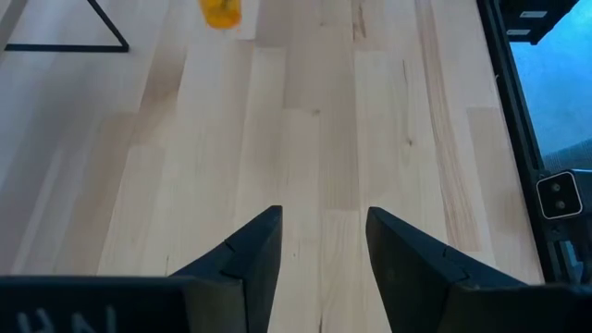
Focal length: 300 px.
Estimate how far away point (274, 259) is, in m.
0.089
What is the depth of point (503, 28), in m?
0.434
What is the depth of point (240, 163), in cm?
36.1
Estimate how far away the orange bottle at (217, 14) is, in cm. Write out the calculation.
Actual size ≈ 3.5 cm
Edges: (203, 14), (240, 14)
Size in the image = 240 − 203 = 37 px
Depth = focal length × actual size / size in the image = 300 × 3.5 / 37 = 28.4 cm
